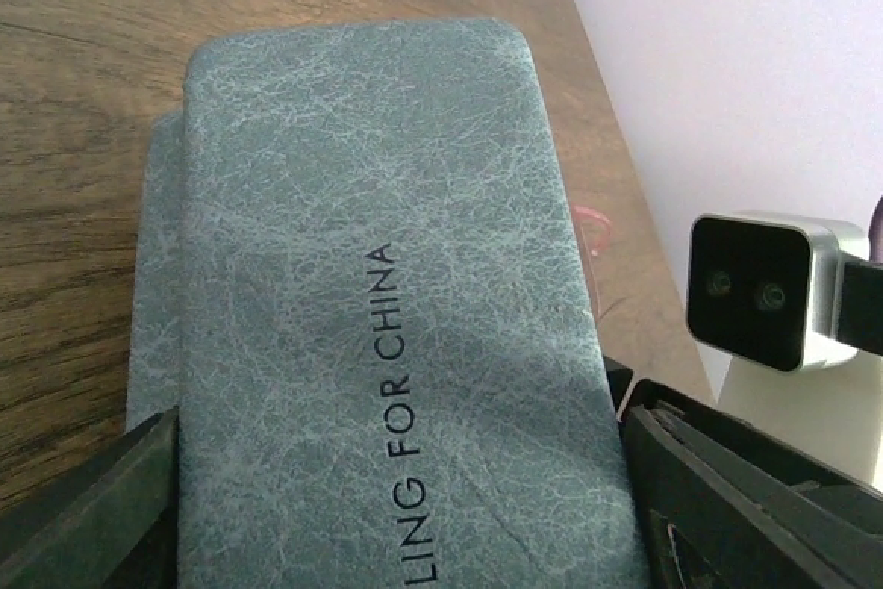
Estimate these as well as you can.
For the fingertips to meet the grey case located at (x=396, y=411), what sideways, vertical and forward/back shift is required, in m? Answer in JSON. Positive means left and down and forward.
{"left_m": 0.002, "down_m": -0.012, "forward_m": -0.005}
